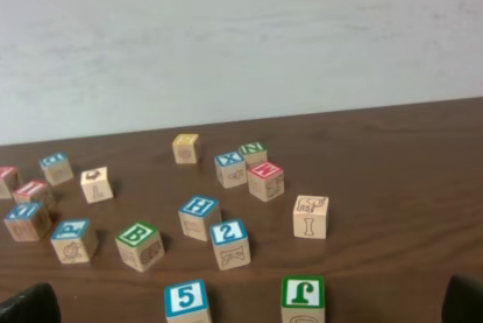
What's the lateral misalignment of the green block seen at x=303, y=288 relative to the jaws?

1.6 inches to the right.

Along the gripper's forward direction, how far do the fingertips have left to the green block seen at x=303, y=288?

5.7 inches.

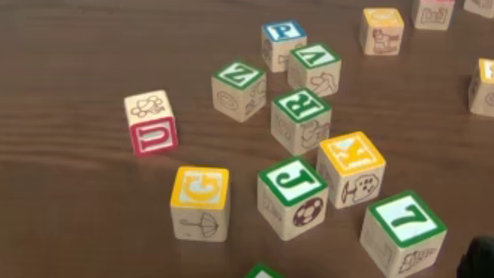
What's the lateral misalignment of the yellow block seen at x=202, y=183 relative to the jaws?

0.4 inches to the left.

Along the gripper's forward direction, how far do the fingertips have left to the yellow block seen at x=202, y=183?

6.1 inches.

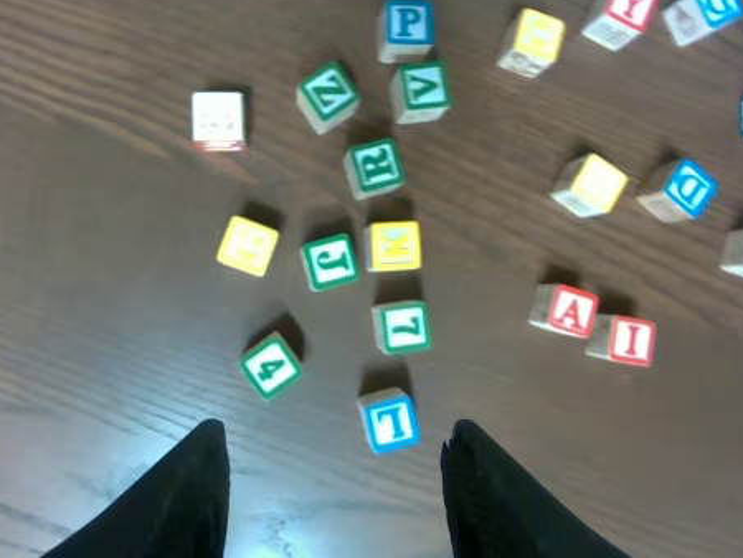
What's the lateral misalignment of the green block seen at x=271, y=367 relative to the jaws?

1.4 inches to the left.

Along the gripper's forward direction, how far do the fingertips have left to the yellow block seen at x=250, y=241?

9.1 inches.

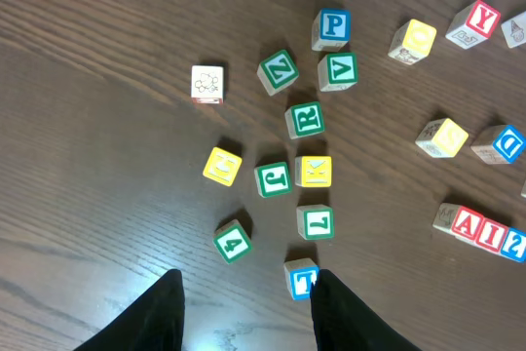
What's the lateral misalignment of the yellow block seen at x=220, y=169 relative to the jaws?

0.9 inches to the left.

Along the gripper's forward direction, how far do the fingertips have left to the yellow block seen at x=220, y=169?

8.2 inches.

